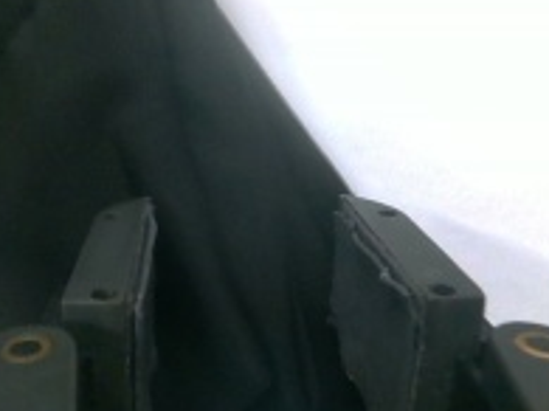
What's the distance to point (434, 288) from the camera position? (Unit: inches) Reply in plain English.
Point (434, 288) lies at roughly 3.0 inches from the camera.
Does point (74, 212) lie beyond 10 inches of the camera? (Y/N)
N
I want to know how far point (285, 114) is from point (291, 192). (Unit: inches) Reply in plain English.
Taking depth into account, point (285, 114) and point (291, 192) are 0.8 inches apart.
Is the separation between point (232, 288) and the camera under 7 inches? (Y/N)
Y
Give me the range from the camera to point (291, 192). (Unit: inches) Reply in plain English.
The z-distance from the camera to point (291, 192) is 5.1 inches.
